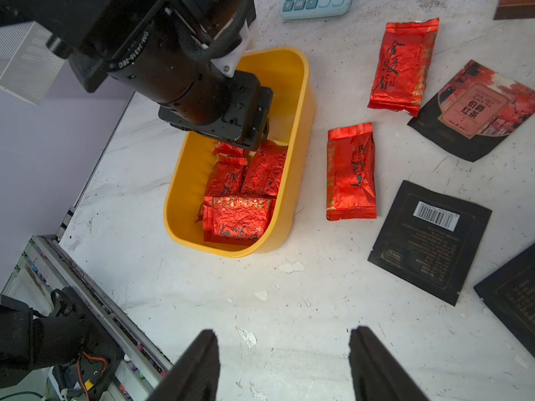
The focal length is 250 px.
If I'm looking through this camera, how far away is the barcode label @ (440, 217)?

23.8 cm.

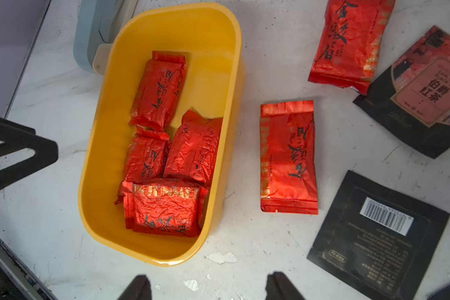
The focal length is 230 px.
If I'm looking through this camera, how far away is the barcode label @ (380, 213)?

20.1 cm.

